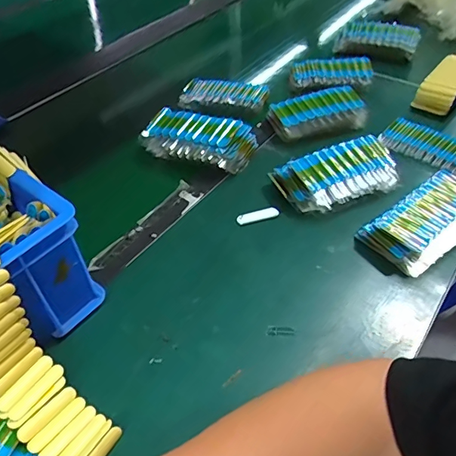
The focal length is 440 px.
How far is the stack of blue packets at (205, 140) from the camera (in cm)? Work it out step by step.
Opposite edges: (146, 127), (254, 150)
True size ~ 18.3 cm
Apparent size = sqrt((254 - 146)**2 + (150 - 127)**2) = 110 px
Distance = focal length * true size / apparent size = 440 * 18.3 / 110 = 73.2 cm
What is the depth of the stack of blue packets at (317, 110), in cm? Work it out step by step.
Opposite edges: (269, 122), (366, 104)
True size ~ 17.5 cm
Apparent size = sqrt((366 - 269)**2 + (122 - 104)**2) = 99 px
Distance = focal length * true size / apparent size = 440 * 17.5 / 99 = 77.8 cm
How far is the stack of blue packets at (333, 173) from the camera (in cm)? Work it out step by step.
Opposite edges: (281, 194), (392, 158)
True size ~ 17.3 cm
Apparent size = sqrt((392 - 281)**2 + (194 - 158)**2) = 117 px
Distance = focal length * true size / apparent size = 440 * 17.3 / 117 = 65.1 cm
